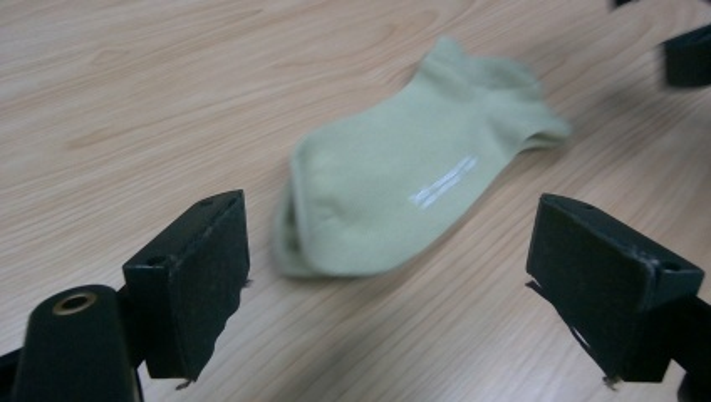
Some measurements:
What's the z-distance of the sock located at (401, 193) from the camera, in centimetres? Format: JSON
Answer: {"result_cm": 18.5}
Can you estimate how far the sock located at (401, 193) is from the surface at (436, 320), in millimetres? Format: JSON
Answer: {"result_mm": 64}
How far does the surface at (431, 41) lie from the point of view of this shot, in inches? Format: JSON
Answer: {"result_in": 10.4}
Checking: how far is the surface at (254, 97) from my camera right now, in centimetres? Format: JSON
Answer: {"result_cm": 21.1}
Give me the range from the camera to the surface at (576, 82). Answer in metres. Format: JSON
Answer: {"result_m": 0.257}
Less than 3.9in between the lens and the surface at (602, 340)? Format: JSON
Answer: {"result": true}
